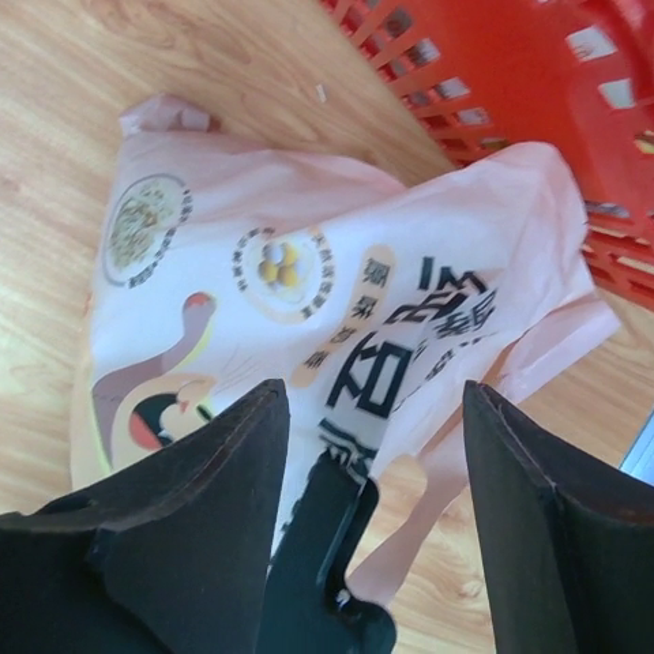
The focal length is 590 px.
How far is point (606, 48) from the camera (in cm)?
13.7
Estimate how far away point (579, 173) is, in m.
0.200
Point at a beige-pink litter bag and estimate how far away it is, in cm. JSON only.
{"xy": [293, 271], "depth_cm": 19.6}
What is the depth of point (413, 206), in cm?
18.5
